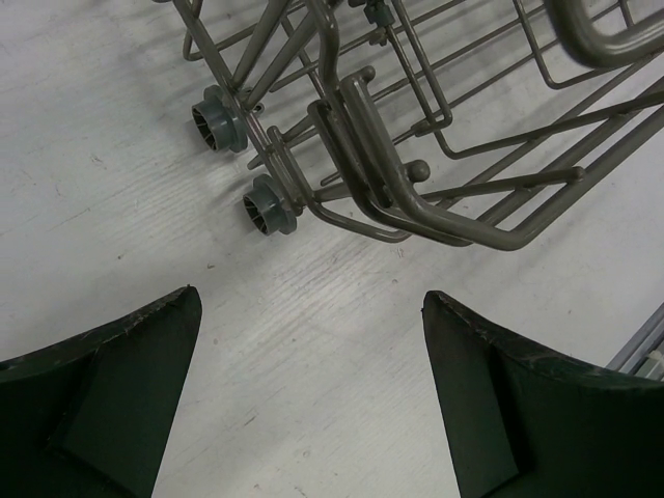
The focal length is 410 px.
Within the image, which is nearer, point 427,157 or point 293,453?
point 293,453

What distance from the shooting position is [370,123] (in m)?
0.094

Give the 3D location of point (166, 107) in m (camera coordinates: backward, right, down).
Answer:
(-0.224, -0.087, -0.081)

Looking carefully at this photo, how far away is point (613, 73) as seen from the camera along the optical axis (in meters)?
0.366

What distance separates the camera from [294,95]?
0.828ft

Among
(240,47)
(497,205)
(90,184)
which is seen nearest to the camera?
(497,205)

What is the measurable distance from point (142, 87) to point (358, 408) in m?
0.233

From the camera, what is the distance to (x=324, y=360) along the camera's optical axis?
26.1cm

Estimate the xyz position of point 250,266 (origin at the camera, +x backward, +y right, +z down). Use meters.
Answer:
(-0.242, -0.044, 0.008)

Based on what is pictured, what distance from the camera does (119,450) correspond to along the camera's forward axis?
94mm

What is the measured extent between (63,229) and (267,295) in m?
0.113

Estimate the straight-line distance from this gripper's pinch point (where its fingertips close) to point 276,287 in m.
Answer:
0.102

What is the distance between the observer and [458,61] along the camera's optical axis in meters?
0.300

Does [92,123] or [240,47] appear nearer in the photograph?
[92,123]

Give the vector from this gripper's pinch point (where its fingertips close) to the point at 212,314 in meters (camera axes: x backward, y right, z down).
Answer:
(-0.085, -0.059, 0.019)

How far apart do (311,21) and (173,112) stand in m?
0.153

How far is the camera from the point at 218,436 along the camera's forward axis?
0.236m

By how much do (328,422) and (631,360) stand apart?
1.007 feet

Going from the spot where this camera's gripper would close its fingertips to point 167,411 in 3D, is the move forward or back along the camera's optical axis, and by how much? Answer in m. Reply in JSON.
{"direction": "back", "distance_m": 0.029}

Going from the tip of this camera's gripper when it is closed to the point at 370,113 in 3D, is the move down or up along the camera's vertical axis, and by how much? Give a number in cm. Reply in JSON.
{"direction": "up", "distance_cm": 4.9}

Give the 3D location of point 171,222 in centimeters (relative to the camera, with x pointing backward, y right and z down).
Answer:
(-22.6, -8.5, -1.7)

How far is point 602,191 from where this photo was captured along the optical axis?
1.182 feet

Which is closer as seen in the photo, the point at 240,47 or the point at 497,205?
the point at 497,205

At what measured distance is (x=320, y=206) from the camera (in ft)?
0.507

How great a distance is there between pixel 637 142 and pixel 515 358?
0.101 meters

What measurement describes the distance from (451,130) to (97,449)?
0.287 meters

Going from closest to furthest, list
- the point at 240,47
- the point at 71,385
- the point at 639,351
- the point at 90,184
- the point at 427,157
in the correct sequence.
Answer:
1. the point at 71,385
2. the point at 90,184
3. the point at 240,47
4. the point at 427,157
5. the point at 639,351
